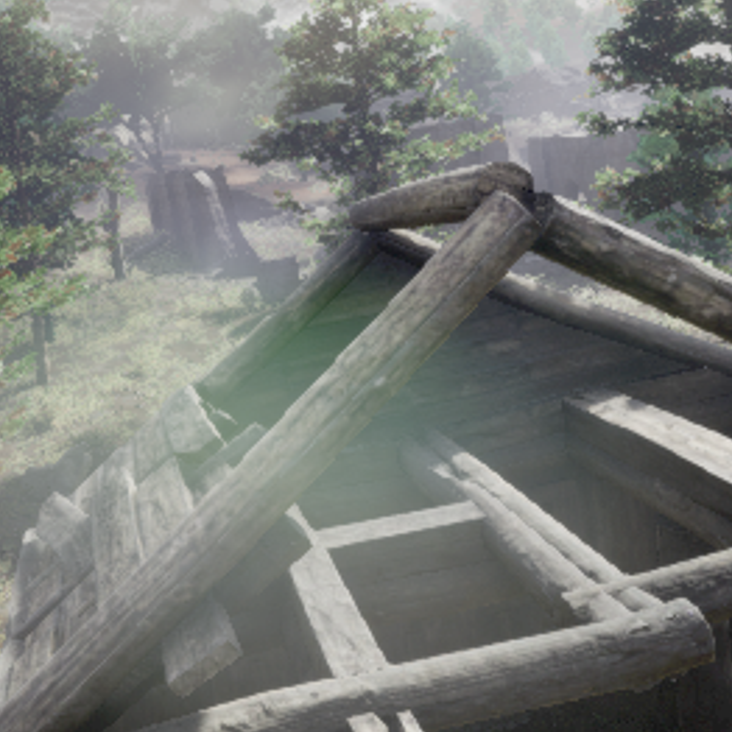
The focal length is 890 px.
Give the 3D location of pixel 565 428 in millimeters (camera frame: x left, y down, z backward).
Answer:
(-2326, 622, -11910)

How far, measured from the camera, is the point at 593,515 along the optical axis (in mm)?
12502

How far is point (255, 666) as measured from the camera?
11.6 meters

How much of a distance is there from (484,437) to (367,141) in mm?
13775

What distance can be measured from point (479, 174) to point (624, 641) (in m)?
3.26

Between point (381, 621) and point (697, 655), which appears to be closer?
point (697, 655)

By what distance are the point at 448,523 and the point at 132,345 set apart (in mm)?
21841

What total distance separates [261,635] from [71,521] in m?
2.13

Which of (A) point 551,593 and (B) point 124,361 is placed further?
(B) point 124,361

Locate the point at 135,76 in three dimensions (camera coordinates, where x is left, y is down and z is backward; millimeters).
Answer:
(18382, -22961, -66573)

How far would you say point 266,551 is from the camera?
634cm

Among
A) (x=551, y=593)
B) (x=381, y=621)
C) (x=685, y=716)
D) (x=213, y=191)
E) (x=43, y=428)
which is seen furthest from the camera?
(x=213, y=191)

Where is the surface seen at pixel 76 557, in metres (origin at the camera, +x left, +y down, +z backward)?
(2.65, 1.67, -8.30)

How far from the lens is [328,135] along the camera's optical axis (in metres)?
24.5

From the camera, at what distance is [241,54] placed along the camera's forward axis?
72204 millimetres

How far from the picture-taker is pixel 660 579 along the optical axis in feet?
24.6

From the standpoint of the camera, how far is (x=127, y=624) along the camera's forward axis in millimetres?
5977

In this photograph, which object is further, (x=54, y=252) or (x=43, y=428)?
(x=54, y=252)

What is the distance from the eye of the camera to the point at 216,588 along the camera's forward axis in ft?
20.6

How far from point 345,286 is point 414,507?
278cm

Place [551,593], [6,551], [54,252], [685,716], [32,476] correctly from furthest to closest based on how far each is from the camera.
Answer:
1. [54,252]
2. [32,476]
3. [6,551]
4. [685,716]
5. [551,593]

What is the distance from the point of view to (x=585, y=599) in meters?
7.32

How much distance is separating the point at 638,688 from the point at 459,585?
86.2 inches
